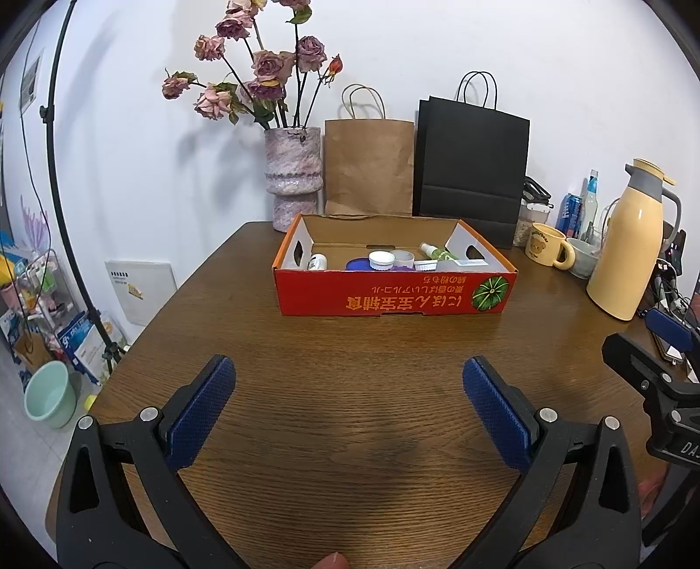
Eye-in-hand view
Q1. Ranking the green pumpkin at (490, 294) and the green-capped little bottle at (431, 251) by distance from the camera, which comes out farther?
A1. That would be the green-capped little bottle.

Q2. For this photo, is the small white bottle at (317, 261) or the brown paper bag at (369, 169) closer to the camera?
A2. Should be the small white bottle.

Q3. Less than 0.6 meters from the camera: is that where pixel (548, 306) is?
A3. yes

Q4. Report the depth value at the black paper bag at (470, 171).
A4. About 50.3 centimeters.

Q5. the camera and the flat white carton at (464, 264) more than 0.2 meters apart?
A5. yes

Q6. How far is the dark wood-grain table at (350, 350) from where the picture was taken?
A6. Approximately 29.2 centimeters.

